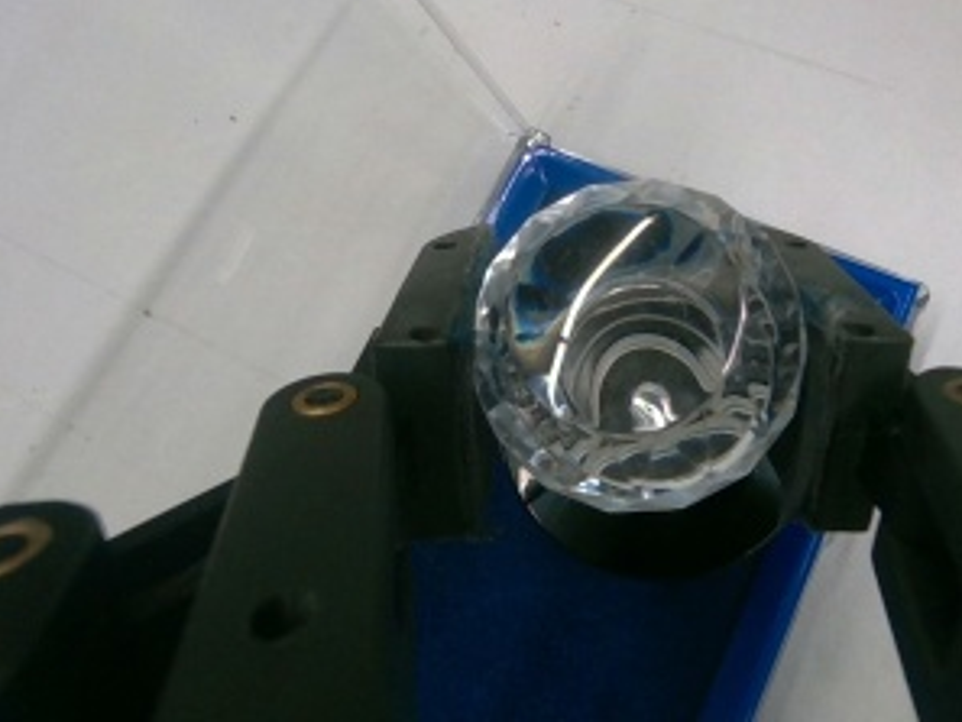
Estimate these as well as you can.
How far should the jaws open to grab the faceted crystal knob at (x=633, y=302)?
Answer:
~4.1cm.
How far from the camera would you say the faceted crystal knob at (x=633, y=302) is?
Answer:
~9.8cm.
